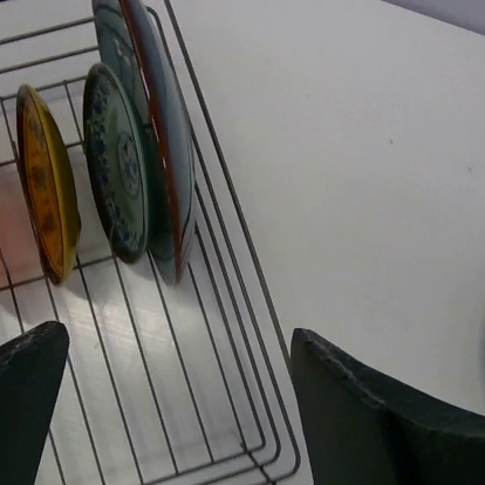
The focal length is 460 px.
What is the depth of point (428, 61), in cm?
46.5
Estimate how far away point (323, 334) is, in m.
0.419
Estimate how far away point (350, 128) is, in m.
0.450
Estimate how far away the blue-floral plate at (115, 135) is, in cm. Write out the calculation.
Physical size ≈ 14.9 cm
Opposite edges: (105, 65), (129, 261)
Size in pixels = √((129 − 105)² + (261 − 65)²) = 197 px
Depth = focal length × physical size / size in pixels = 460 × 14.9 / 197 = 34.8 cm
